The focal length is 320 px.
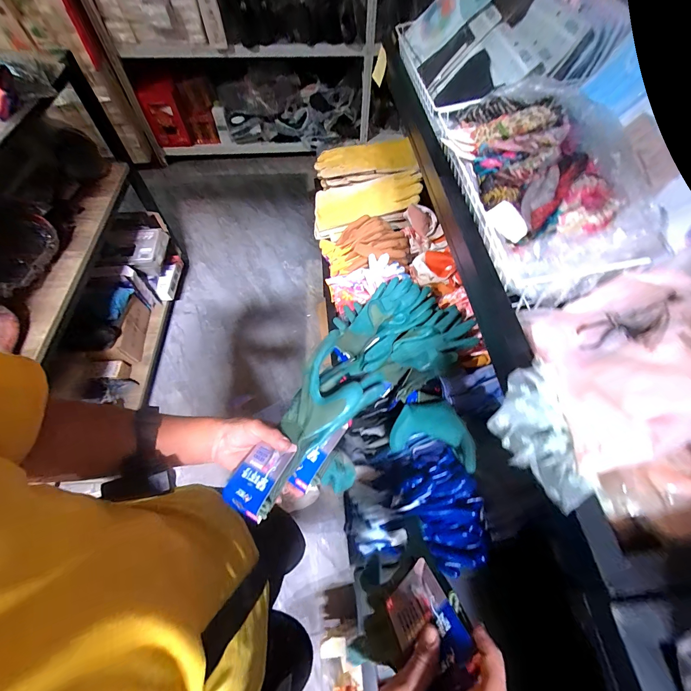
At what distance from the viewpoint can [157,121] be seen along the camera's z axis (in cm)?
214.8

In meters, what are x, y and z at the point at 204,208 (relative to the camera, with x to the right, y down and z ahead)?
(-0.921, -0.896, 2.089)

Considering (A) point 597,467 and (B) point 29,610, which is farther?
(A) point 597,467

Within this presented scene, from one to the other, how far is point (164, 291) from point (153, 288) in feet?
0.221

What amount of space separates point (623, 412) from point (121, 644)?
440 millimetres

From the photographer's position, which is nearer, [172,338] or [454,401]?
[454,401]

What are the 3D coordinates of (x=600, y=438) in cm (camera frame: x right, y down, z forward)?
(23.8, 8.7, 29.9)

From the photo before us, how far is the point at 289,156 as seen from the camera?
249.8 cm

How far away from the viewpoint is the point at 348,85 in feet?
7.128

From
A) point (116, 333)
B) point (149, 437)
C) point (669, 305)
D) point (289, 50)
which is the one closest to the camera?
point (669, 305)

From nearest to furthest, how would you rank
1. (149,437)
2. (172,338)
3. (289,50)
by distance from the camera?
(149,437) → (172,338) → (289,50)

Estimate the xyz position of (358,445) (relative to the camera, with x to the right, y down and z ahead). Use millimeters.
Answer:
(28, 211, 678)

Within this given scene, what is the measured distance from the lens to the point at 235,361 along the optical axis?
1604 mm

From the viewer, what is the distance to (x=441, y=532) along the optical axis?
1.827 feet

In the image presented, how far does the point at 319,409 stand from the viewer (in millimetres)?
408

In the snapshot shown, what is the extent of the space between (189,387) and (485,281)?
1.456 metres

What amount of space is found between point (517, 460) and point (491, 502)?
32.4 cm

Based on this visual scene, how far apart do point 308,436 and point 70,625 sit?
9.42 inches

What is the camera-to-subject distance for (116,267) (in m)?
1.381

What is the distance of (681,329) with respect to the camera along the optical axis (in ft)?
0.972

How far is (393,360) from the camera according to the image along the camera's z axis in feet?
2.280

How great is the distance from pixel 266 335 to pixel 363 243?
3.048 feet

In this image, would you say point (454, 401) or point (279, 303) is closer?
point (454, 401)
